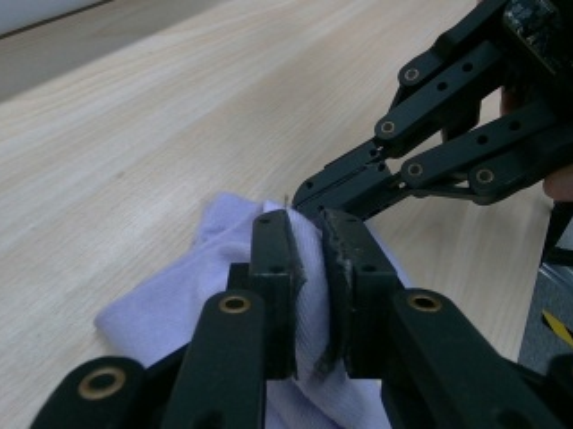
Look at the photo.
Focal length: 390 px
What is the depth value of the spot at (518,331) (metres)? Approx. 0.197 metres.
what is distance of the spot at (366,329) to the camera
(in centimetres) Approx. 7.3 centimetres.
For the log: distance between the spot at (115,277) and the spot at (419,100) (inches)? Approx. 5.0 inches.
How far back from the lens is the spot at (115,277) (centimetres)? Approx. 13.7 centimetres.
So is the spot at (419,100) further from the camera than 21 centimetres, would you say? No.
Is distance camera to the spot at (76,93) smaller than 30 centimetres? Yes.
